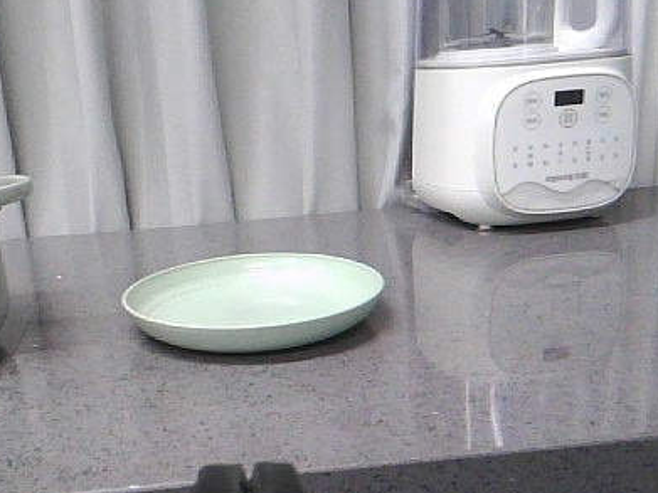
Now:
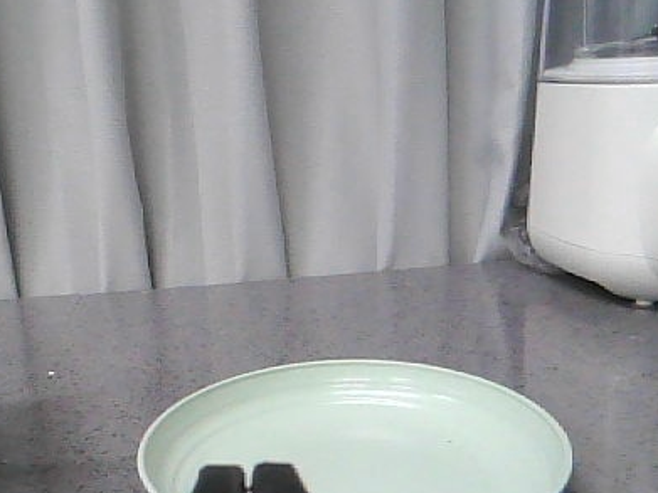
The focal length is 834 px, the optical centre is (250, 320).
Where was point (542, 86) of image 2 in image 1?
[417, 72]
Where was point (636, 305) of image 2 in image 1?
[480, 229]
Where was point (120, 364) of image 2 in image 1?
[108, 271]
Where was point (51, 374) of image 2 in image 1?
[59, 277]
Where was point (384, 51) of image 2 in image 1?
[303, 46]
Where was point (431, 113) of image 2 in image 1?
[340, 93]
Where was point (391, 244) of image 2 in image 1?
[313, 195]
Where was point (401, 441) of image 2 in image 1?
[291, 297]
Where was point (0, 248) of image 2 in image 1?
hidden
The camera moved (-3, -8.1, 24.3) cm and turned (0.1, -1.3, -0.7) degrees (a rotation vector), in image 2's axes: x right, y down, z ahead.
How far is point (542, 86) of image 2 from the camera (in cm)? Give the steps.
Match in image 1: (417, 72)
Lens distortion: small
Without the rotation = (417, 72) rotated by (-0.1, 1.3, 0.7) degrees = (440, 75)
Parallax in x = 440 - 542 = -102 px
Pixels from centre = 440 - 250 = 190 px
Depth = (focal length · move right - pixels from centre · move ahead) / parallax = (834 · (-3) - 190 · 24.3) / (-102) = (-2502 - 4617) / (-102) = -7119 / (-102) = 69.8 cm
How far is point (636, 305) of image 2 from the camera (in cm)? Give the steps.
Match in image 1: (480, 229)
Lens distortion: small
Without the rotation = (480, 229) rotated by (-0.1, 1.3, 0.7) degrees = (502, 233)
Parallax in x = 502 - 636 = -134 px
Pixels from centre = 502 - 250 = 252 px
Depth = (focal length · move right - pixels from centre · move ahead) / parallax = (834 · (-3) - 252 · 24.3) / (-134) = (-2502 - 6123.6) / (-134) = -8625.6 / (-134) = 64.4 cm
